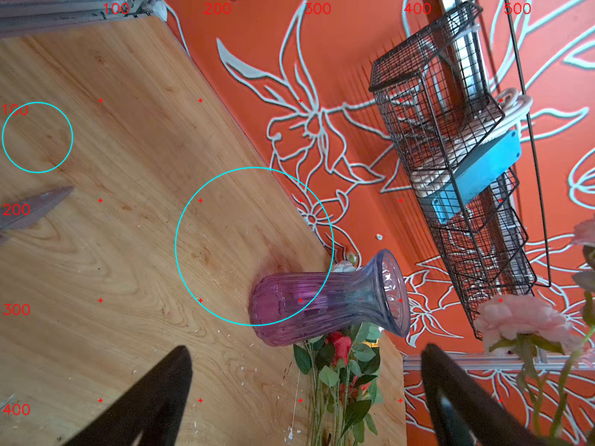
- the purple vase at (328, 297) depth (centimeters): 33.4
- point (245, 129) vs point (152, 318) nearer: point (152, 318)
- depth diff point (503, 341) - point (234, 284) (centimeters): -15.4
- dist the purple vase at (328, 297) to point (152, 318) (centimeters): 20.9
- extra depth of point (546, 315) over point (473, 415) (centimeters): 15.1
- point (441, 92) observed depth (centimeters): 39.4
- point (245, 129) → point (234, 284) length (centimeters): 30.4
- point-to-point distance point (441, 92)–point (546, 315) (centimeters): 32.8
